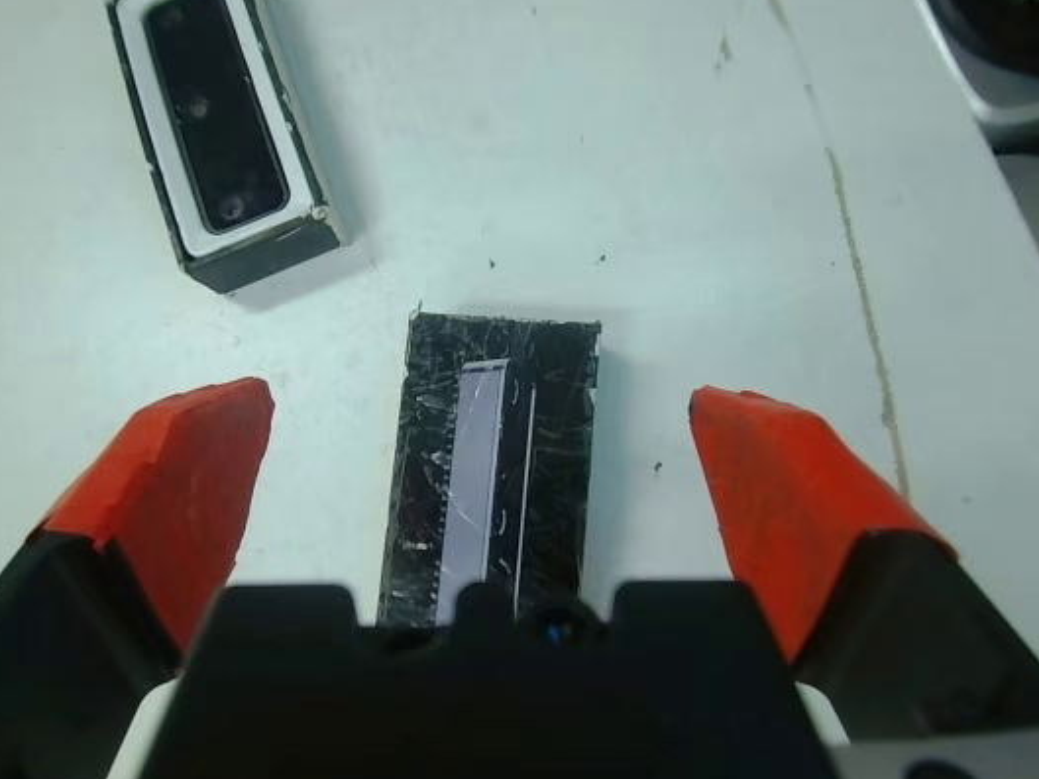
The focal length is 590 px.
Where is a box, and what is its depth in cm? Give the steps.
Position in the image: (315, 216)
Edges: (144, 148), (292, 97)
Span in the image = sqrt((292 - 144)^2 + (148 - 97)^2) = 157 px
True span ≈ 5.1 cm
Distance from the camera = focal length * true span / span in the image = 590 * 5.1 / 157 = 19.2 cm
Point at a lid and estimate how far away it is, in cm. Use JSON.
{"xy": [492, 477], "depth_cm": 16.4}
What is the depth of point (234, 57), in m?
0.191
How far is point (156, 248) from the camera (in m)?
0.213
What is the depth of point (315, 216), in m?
0.183
